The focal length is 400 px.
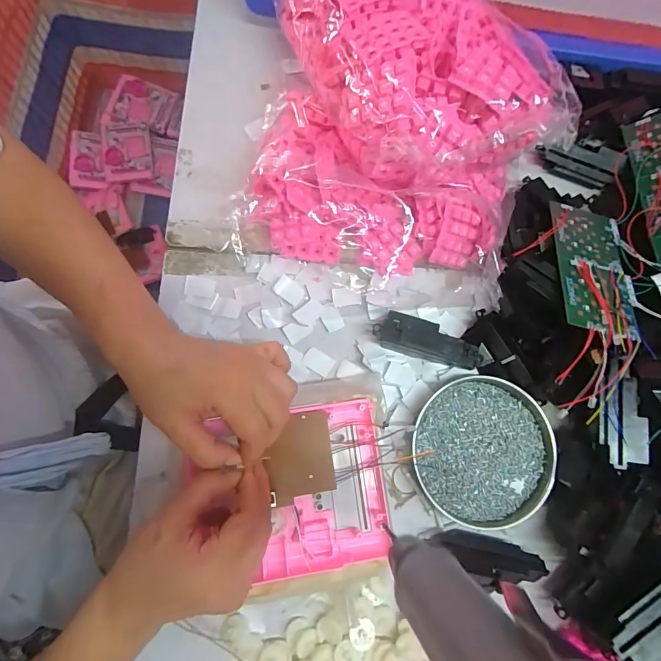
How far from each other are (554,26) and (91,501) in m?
0.74

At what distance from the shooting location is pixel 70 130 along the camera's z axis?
1.11 meters

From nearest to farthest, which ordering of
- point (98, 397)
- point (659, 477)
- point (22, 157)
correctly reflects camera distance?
point (22, 157) < point (659, 477) < point (98, 397)

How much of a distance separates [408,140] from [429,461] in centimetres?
28.8

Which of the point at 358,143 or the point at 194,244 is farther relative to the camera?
the point at 194,244

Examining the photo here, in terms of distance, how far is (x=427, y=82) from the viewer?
33.6cm

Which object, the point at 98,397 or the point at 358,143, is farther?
the point at 98,397

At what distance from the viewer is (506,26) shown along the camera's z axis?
369mm

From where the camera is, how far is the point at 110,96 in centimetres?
114.2

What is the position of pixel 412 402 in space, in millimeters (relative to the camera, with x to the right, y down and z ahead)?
(82, 73, 400)

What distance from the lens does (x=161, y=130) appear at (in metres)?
1.13

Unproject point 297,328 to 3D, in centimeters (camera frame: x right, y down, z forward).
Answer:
(-3.4, -0.2, 40.6)

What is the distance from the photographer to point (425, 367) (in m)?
0.41

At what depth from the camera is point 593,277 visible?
0.36m

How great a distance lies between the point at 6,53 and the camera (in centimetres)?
88.9

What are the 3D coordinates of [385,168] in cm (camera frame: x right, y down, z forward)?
(4.8, -14.1, 34.5)

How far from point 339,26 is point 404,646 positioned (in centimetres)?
55.2

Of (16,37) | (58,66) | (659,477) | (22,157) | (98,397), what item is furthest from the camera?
(58,66)

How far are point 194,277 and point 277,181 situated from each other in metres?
0.13

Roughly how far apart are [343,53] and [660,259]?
353 millimetres

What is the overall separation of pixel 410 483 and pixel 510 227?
27.6 centimetres

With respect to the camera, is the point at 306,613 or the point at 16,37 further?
the point at 16,37

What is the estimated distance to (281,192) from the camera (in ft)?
1.21
